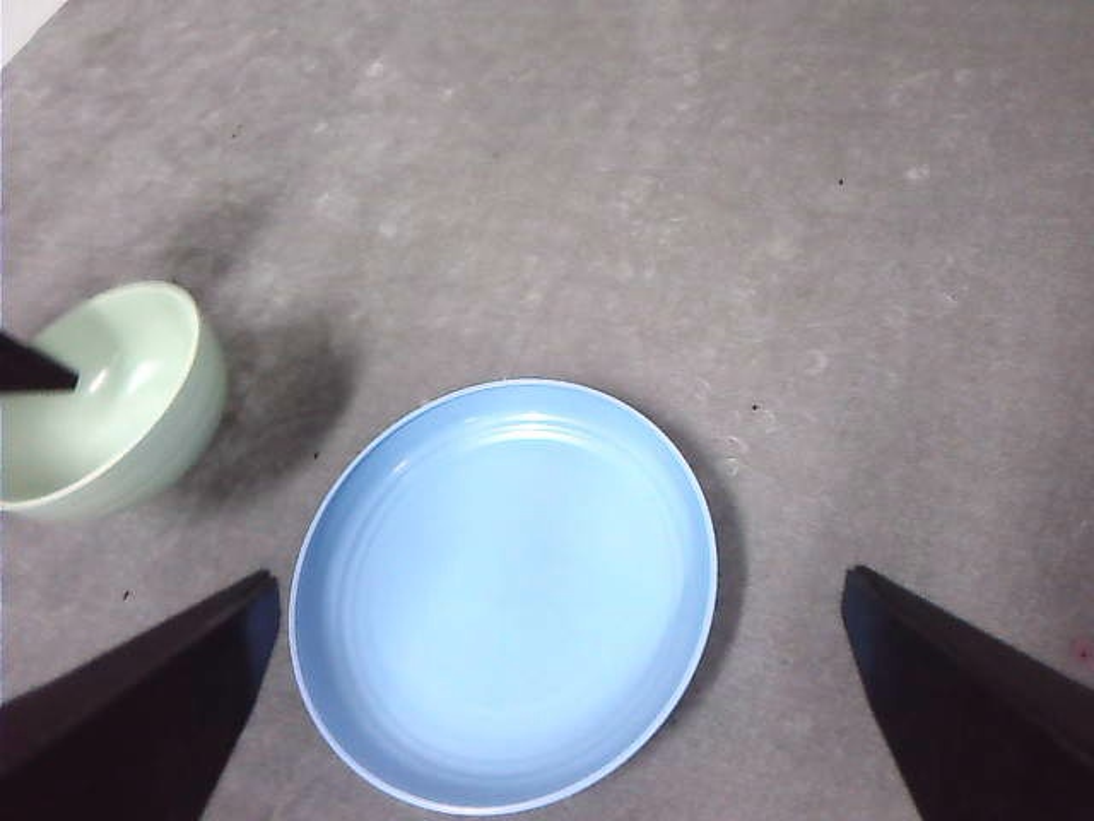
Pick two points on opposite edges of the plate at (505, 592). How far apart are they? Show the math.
True span ~ 19.6 cm
Edge pixels: (289, 597), (717, 597)
Span in the image = 717 - 289 = 428 px
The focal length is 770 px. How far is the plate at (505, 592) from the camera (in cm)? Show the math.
Depth = focal length * true span / span in the image = 770 * 19.6 / 428 = 35.3 cm
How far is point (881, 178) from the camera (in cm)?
45.1
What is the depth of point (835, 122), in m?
0.482
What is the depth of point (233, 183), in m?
0.584
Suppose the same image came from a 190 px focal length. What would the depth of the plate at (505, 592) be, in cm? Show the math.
Depth = focal length * true span / span in the image = 190 * 19.6 / 428 = 8.7 cm
